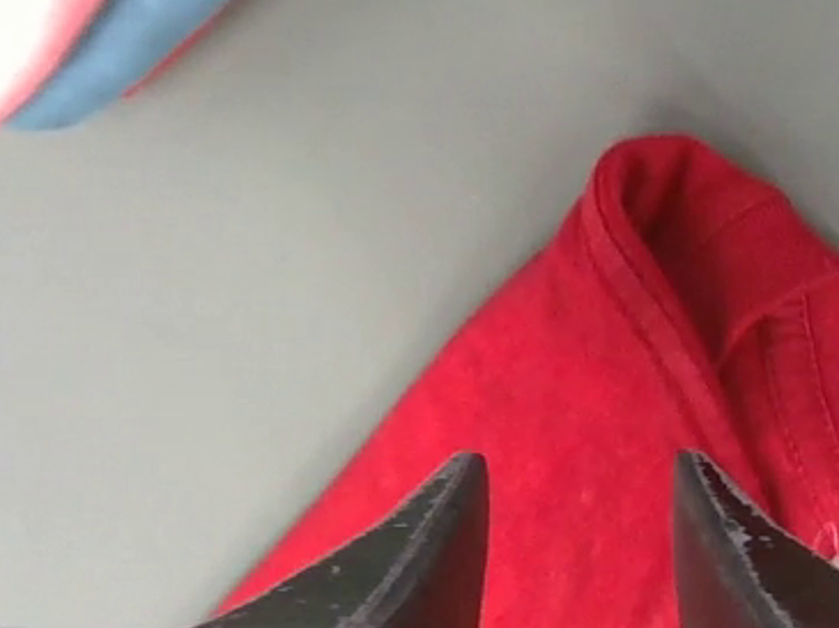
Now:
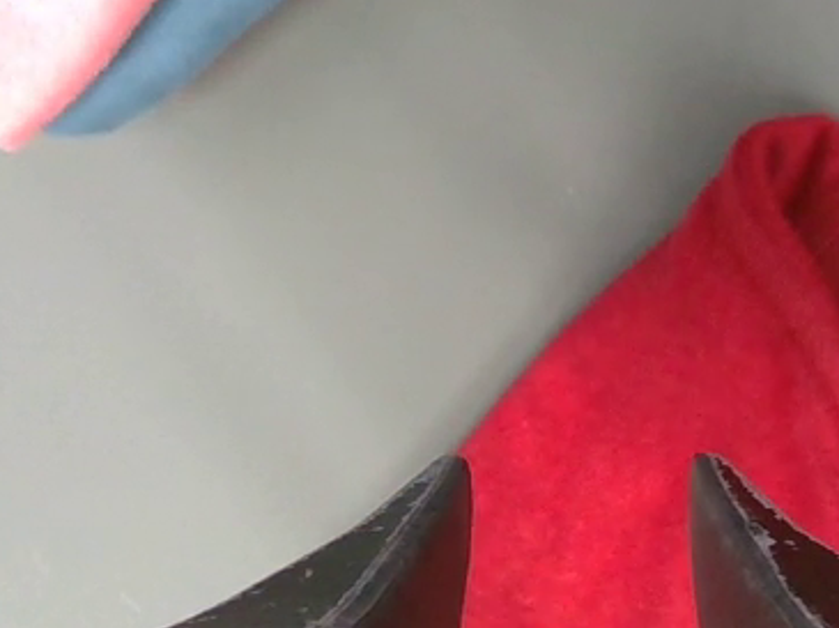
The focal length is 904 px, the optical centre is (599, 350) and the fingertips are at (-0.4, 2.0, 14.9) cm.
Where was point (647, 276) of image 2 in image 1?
[523, 284]
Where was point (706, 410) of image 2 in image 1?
[578, 405]
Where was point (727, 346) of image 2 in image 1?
[591, 348]
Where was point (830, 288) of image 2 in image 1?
[680, 297]
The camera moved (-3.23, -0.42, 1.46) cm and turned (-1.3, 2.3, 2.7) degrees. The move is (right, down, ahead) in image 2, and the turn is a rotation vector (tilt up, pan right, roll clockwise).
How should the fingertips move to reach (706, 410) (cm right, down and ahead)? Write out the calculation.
In image 1: (578, 405)
Lens distortion: small
Without the rotation = (578, 405) rotated by (1.3, -2.3, -2.7) degrees = (544, 386)
Disparity in x = 544 - 706 = -162 px
Pixels from centre = 544 - 599 = -55 px
Depth = (focal length × move right - pixels from centre × move ahead) / disparity = (904 × (-3.23) - (-55) × 1.46) / (-162) = (-2919.92 - (-80.3)) / (-162) = -2839.62 / (-162) = 17.5 cm
Right of the camera = (x - centre x) × depth / focal length = (706 - 599) × 17.5 / 904 = 2.1 cm
Down from the camera = (y - centre y) × depth / focal length = (410 - 350) × 17.5 / 904 = 1.2 cm
From the fingertips = (right, down, depth) - fingertips = (2.1, 1.2, 17.5) - (-0.4, 2.0, 14.9) = (2.5, -0.8, 2.6) cm
If I closed now, would that point be between the fingertips? no
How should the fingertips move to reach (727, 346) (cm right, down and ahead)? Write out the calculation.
In image 1: (591, 348)
Lens distortion: small
Without the rotation = (591, 348) rotated by (1.3, -2.3, -2.7) degrees = (554, 329)
Disparity in x = 554 - 727 = -173 px
Pixels from centre = 554 - 599 = -45 px
Depth = (focal length × move right - pixels from centre × move ahead) / disparity = (904 × (-3.23) - (-45) × 1.46) / (-173) = (-2919.92 - (-65.7)) / (-173) = -2854.22 / (-173) = 16.5 cm
Right of the camera = (x - centre x) × depth / focal length = (727 - 599) × 16.5 / 904 = 2.3 cm
Down from the camera = (y - centre y) × depth / focal length = (346 - 350) × 16.5 / 904 = -0.1 cm
From the fingertips = (right, down, depth) - fingertips = (2.3, -0.1, 16.5) - (-0.4, 2.0, 14.9) = (2.7, -2.1, 1.6) cm
If I closed now, would that point be between the fingertips? no
